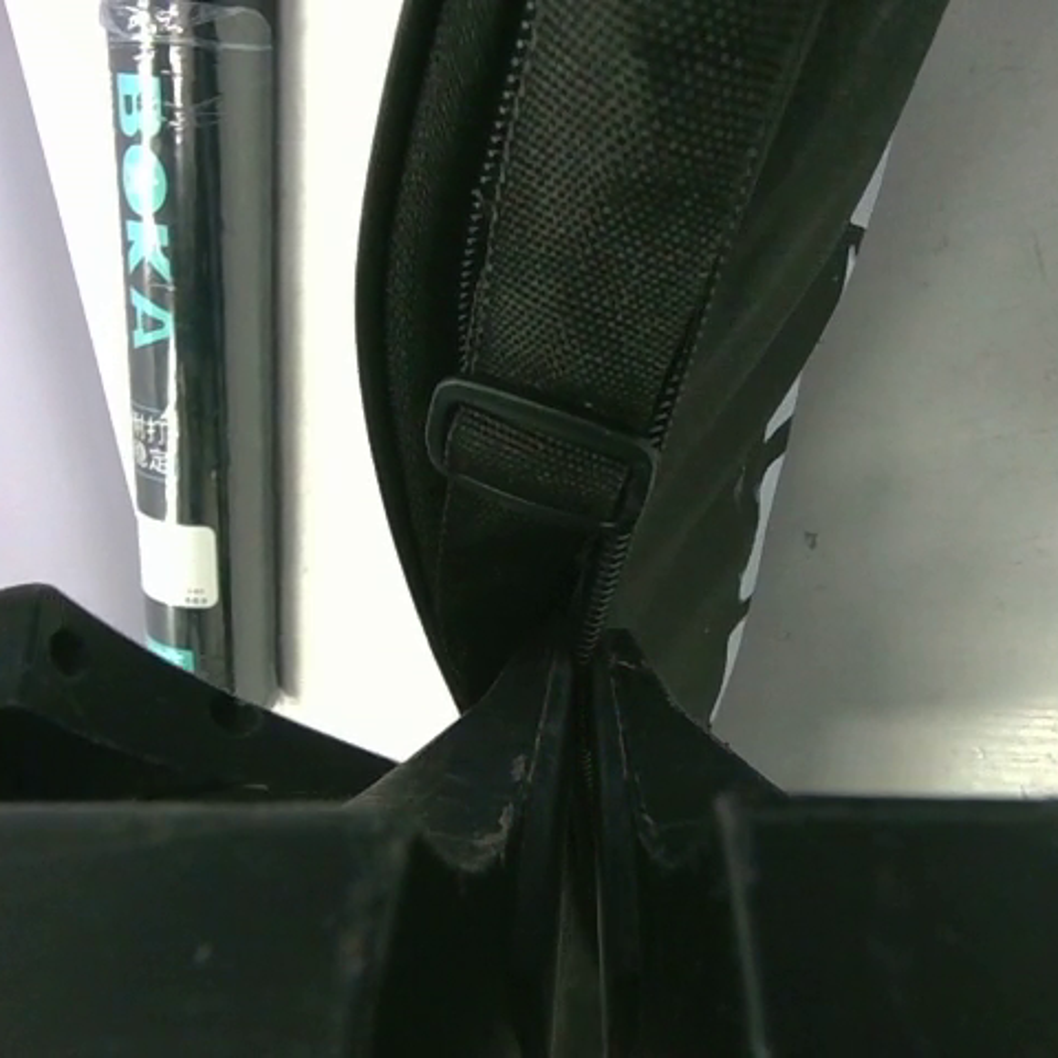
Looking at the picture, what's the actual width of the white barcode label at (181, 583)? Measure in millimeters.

38 millimeters.

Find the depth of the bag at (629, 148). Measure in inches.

3.8 inches.

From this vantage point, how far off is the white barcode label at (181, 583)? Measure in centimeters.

46.3 centimeters.

